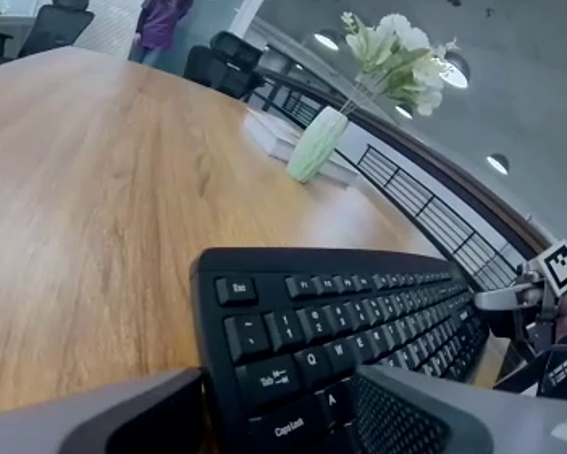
The depth of point (299, 283) is 5 inches.
The offset in depth of point (440, 142) relative to point (170, 251) is 196 inches.
In this image, the depth of point (86, 168) is roughly 7 inches.
